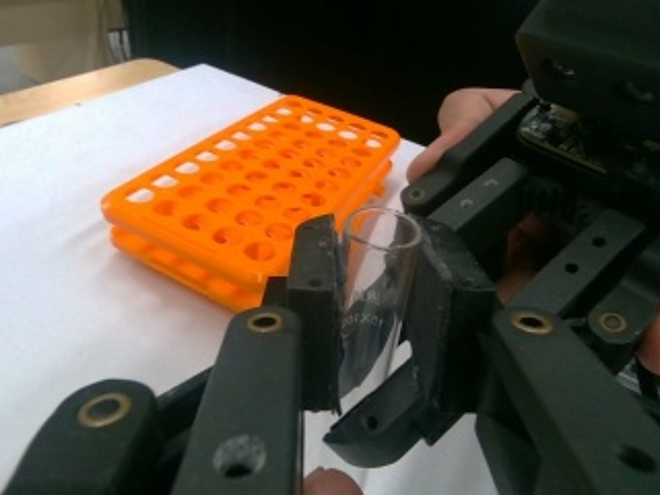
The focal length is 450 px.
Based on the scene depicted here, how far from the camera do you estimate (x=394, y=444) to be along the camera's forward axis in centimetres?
10.0

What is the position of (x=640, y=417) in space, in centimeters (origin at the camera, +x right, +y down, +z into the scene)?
(3.7, 2.0, 5.3)

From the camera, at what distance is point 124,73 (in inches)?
22.77

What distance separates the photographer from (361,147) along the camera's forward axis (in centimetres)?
37.7

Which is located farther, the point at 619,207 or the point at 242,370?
the point at 619,207

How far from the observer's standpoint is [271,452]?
0.050 metres

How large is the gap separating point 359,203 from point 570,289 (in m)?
0.260

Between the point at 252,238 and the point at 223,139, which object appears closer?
the point at 252,238

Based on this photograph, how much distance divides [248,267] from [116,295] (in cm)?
9.6

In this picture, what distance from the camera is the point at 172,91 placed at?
510 mm

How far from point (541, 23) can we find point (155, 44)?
1448 mm

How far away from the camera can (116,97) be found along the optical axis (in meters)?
0.476

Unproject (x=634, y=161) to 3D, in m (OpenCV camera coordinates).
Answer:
(0.076, -0.021, 0.112)

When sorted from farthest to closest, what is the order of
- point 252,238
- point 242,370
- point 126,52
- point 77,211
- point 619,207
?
point 126,52
point 77,211
point 252,238
point 619,207
point 242,370

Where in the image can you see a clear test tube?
[380, 295]

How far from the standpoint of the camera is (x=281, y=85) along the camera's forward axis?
4.162 feet

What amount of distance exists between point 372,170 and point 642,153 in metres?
0.248

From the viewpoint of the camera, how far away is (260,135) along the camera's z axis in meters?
0.365
